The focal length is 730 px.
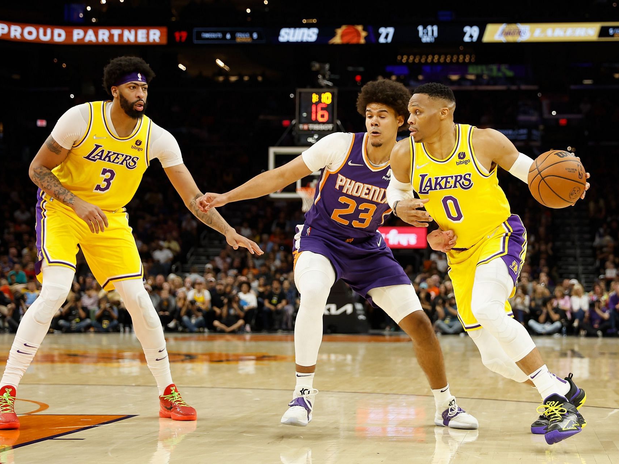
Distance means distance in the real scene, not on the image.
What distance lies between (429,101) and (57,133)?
7.91 feet

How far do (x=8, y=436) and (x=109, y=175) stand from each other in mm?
1786

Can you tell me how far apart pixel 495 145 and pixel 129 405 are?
3.19 m

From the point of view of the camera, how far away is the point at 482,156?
4.43 meters

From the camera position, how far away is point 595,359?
31.4 ft

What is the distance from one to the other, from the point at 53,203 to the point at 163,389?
147cm

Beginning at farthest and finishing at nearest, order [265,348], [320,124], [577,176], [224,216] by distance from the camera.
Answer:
[224,216] > [320,124] > [265,348] > [577,176]

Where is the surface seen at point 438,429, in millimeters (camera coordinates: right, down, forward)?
(807, 1236, 4542)

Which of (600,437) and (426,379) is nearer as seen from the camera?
(600,437)

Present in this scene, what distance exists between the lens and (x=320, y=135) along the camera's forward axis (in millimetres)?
14070

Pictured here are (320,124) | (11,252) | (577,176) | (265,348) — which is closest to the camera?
(577,176)

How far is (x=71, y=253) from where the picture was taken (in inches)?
190

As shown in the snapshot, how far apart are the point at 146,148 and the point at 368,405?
8.21ft

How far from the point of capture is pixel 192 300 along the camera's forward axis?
1506 centimetres

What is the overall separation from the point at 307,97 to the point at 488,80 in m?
12.5

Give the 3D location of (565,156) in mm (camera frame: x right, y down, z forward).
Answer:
(1534, -455, 4346)

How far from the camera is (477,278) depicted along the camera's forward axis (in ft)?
14.4

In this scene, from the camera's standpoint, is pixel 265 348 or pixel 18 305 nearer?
pixel 265 348

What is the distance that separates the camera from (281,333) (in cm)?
1486

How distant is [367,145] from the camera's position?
4.83m

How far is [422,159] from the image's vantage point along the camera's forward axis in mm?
4519

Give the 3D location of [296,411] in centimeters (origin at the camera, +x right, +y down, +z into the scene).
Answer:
(-8, 111, 447)

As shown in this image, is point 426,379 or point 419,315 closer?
point 419,315
